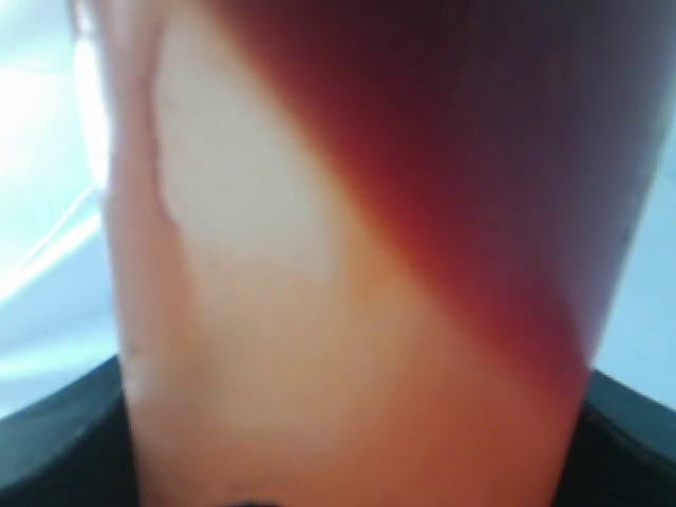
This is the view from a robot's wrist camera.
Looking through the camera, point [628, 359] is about 356 millimetres away.
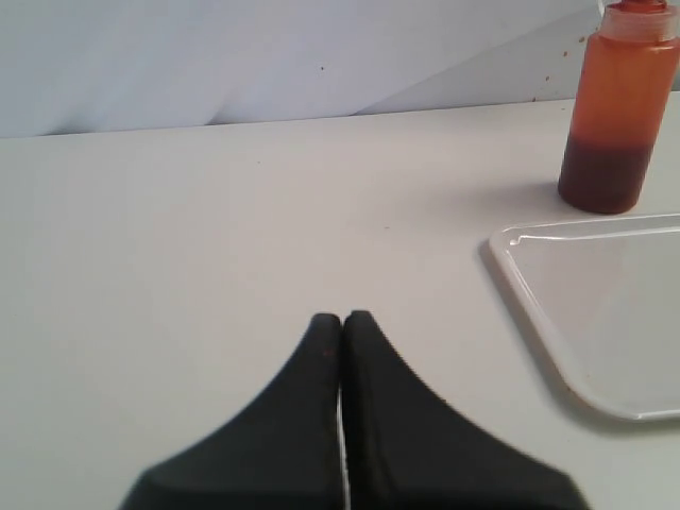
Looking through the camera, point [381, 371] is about 90 millimetres away.
